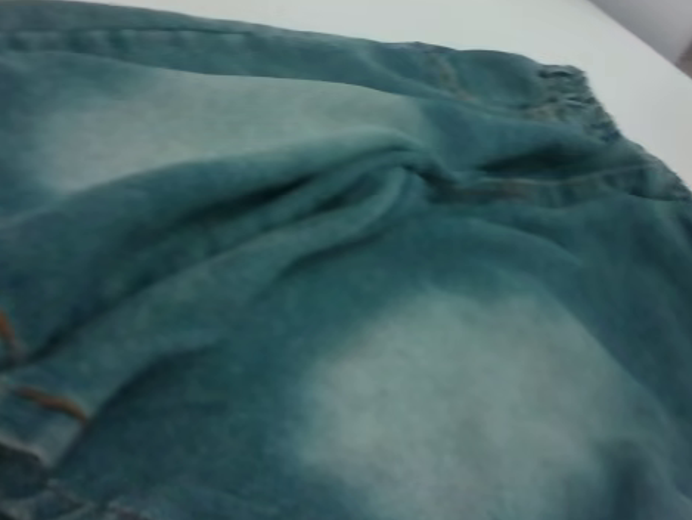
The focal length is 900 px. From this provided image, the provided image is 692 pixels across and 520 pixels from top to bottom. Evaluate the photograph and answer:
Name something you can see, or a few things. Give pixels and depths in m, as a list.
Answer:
- shorts (387,356): 0.314 m
- leg hem (5,406): 0.209 m

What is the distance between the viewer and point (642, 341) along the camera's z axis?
41.3 centimetres

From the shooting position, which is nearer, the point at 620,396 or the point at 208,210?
the point at 208,210

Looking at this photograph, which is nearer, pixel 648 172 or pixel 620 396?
pixel 620 396

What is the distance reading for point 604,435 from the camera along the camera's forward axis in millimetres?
342

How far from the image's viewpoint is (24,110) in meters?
0.322

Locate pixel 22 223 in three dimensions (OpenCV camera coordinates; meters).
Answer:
(-0.087, -0.010, 0.238)

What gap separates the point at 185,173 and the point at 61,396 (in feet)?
0.307

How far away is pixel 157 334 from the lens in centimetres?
25.4

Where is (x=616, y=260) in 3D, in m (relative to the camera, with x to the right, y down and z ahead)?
(0.133, 0.000, 0.458)

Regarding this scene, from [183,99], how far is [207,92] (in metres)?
0.012

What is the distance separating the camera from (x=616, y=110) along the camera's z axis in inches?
27.39

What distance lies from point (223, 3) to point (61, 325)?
0.301m

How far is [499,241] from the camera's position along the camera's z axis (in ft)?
1.343

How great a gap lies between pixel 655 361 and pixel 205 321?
224 mm

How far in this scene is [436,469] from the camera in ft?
0.931

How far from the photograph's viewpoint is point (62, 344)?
235 mm

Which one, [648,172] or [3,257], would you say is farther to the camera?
[648,172]
